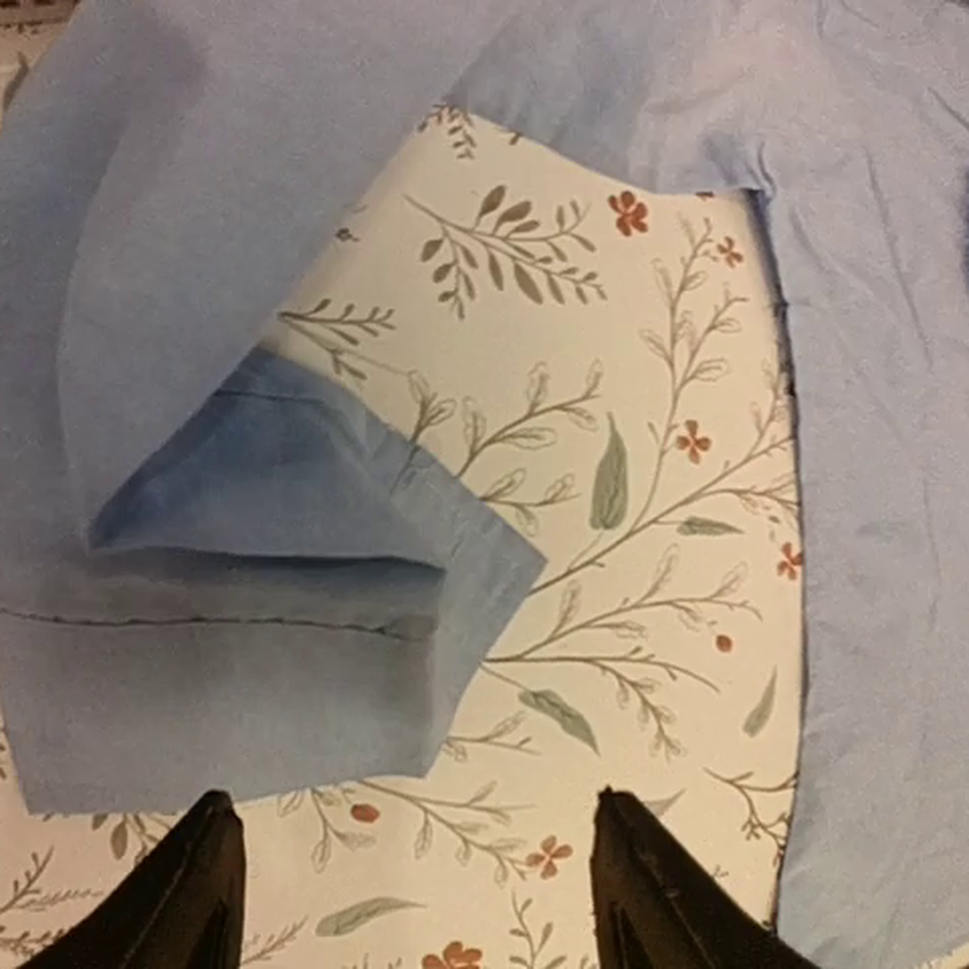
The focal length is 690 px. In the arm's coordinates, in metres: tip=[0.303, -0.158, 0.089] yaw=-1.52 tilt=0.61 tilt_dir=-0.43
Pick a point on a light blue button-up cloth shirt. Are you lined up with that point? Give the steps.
Light blue button-up cloth shirt: pixel (190, 644)
Going straight down, the gripper lands at: (322, 703)
Offset right in the image ≈ -0.033 m
Offset up in the image ≈ 0.016 m
Image right, in the arm's axes = (cos(yaw), sin(yaw)) = (cos(-1.52), sin(-1.52)) = (0.051, -0.999)
Image up, in the arm's axes = (-sin(yaw), cos(yaw)) = (0.999, 0.051)
Move = offset right × image right + offset up × image up = -0.033 × (0.051, -0.999) + 0.016 × (0.999, 0.051) = (0.014, 0.034) m
Target = tip + move = (0.303, -0.158) + (0.014, 0.034) = (0.317, -0.124) m
Length of the move = √(0.014² + 0.034²) = 0.037 m
Lined up (within 0.02 m)? 0.037 ≥ 0.02, so no
